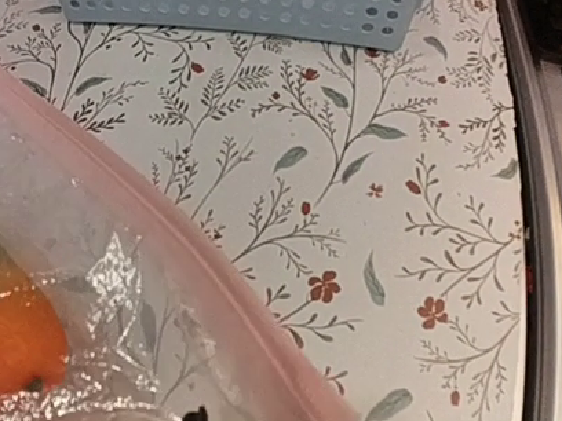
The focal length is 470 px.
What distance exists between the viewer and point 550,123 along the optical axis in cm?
32.2

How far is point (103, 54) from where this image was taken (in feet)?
1.047

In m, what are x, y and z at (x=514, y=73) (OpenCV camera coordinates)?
(0.199, -0.113, 0.354)

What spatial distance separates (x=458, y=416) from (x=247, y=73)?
0.837 feet

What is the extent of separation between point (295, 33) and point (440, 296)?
20.9 centimetres

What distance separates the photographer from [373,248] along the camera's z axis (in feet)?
0.866

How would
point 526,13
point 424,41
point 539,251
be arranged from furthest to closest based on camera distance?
point 526,13
point 424,41
point 539,251

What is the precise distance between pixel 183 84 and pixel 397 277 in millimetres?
188

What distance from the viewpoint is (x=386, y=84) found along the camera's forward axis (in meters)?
0.324

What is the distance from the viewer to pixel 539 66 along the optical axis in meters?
0.353

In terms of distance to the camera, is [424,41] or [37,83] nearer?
[37,83]

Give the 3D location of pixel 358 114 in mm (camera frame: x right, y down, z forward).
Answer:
(53, -64, 308)

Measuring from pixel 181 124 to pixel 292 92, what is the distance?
0.259ft

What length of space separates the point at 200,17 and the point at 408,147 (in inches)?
6.87

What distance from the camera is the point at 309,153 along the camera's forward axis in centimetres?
29.1

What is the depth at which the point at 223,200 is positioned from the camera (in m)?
0.271

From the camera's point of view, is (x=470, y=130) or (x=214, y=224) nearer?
(x=214, y=224)

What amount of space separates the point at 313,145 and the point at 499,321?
0.156m

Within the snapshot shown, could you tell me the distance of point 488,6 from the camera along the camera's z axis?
0.386 m

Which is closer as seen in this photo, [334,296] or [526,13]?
[334,296]

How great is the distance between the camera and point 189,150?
0.935 feet

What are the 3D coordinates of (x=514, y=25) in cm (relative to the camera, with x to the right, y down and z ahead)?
(21.9, -16.8, 37.6)

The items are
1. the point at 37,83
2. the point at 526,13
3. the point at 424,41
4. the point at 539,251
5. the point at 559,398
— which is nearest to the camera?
the point at 559,398
